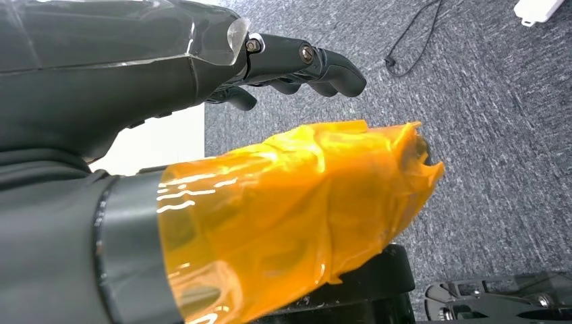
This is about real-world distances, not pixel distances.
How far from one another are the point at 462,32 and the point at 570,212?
34.4cm

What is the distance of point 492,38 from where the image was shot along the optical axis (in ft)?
1.62

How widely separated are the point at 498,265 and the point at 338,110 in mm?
431

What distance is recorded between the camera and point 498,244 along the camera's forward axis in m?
0.43

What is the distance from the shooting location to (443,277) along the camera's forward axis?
0.47 m

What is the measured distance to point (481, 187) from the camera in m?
0.46

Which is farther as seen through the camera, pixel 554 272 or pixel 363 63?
pixel 363 63

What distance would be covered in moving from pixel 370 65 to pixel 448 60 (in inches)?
6.50

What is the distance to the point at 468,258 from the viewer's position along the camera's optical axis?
0.45 metres

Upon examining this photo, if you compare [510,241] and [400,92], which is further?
[400,92]

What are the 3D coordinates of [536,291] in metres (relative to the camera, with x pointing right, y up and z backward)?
(0.334, -0.169, -0.386)

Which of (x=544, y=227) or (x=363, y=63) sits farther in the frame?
(x=363, y=63)

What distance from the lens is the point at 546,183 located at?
15.98 inches

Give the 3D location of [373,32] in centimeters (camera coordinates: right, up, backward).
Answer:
(20.1, 30.3, -67.0)

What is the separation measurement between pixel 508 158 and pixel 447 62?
0.21 meters

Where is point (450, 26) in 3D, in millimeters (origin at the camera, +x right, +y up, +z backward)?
(312, 260, -547)

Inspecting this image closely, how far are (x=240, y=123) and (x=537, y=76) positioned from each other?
766 mm

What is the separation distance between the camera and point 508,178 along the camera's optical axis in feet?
1.43

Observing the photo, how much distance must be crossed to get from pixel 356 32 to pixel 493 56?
12.40 inches

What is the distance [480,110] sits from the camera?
0.48 metres

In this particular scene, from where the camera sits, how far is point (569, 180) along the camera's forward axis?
0.39m
